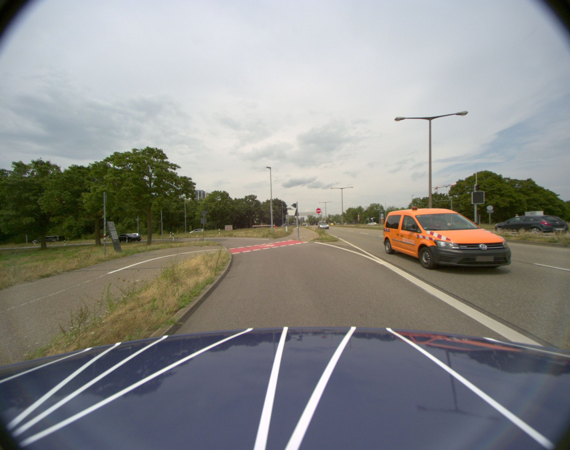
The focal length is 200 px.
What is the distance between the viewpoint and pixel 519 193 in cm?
4017

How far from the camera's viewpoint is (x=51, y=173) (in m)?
29.7

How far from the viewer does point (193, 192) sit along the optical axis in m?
22.8

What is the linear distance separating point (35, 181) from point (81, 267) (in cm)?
3282

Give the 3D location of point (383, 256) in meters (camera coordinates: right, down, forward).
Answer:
(4.33, 1.32, 8.88)

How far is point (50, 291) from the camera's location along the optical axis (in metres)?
5.25

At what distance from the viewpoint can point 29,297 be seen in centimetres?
477

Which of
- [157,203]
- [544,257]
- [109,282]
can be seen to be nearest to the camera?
[109,282]

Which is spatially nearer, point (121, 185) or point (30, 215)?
point (121, 185)

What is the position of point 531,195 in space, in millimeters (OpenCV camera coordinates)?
(53518, -6816, 43627)

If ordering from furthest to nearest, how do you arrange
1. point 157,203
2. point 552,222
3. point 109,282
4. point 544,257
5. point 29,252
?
point 29,252 > point 157,203 > point 552,222 > point 544,257 > point 109,282

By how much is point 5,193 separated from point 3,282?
108 feet

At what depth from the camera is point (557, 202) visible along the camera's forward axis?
50.8 m

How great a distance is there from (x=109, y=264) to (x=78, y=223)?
2607 inches

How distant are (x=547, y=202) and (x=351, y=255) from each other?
7714 centimetres

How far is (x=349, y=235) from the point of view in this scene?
21.7m

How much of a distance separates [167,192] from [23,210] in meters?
20.5

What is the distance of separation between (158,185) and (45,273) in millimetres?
18022

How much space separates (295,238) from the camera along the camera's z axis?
2169cm

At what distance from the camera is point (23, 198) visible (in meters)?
26.9

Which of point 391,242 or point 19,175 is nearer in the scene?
point 391,242

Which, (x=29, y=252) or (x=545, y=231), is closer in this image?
(x=545, y=231)

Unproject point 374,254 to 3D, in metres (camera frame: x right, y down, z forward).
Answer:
(4.29, 1.30, 9.69)
